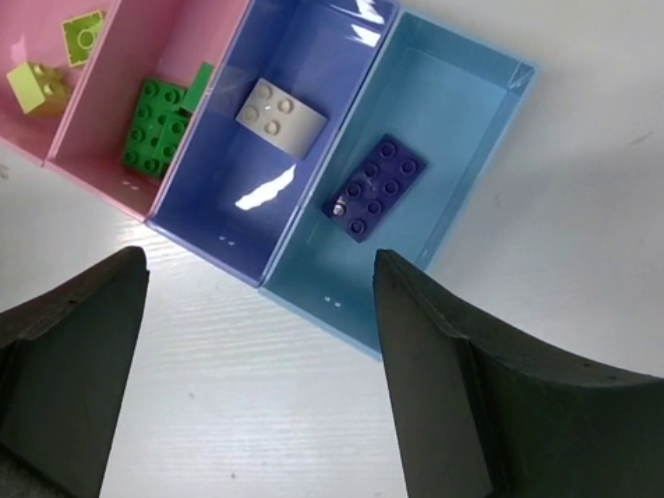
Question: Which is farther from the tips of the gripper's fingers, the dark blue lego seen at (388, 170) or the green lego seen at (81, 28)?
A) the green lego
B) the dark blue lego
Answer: A)

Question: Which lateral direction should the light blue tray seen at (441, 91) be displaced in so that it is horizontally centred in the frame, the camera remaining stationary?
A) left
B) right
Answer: A)

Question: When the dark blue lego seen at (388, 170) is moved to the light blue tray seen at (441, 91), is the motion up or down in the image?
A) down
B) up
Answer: B)

